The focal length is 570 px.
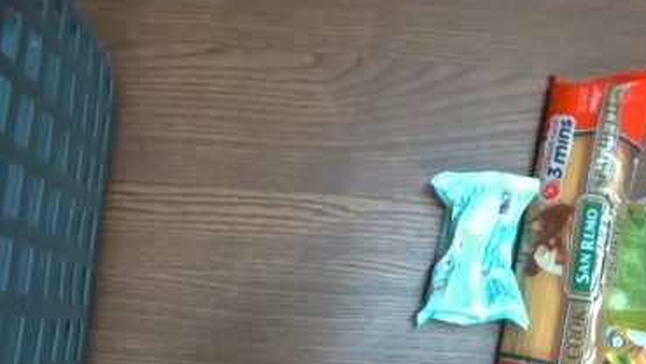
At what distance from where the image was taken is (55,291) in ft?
1.229

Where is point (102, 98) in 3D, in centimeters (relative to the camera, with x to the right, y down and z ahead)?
(-15.9, -6.0, 44.9)

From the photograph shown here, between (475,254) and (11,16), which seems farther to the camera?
(475,254)

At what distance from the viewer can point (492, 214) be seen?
420 mm

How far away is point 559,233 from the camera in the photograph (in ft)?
1.324

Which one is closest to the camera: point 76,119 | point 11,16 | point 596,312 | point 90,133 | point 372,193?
point 11,16

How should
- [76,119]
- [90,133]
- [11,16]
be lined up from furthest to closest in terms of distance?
[90,133], [76,119], [11,16]

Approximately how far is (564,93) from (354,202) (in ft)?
0.641

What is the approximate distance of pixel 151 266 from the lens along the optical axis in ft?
1.507

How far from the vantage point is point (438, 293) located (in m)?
0.408

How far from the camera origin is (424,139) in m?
0.473

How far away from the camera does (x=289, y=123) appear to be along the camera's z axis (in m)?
0.485

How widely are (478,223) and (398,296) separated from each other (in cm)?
8.6

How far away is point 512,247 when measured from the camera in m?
0.422

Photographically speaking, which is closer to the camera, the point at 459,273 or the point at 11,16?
the point at 11,16

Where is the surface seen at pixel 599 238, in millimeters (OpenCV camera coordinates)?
(200, 41, 386)

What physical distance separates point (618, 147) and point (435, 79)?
163 millimetres

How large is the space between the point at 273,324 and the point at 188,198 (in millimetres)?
122

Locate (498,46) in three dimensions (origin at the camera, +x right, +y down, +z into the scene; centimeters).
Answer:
(15.5, -12.0, 49.3)

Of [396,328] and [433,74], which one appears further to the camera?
[433,74]

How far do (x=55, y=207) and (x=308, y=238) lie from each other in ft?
0.574

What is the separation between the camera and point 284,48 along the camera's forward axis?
0.504 meters

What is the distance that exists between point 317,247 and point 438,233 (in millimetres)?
97
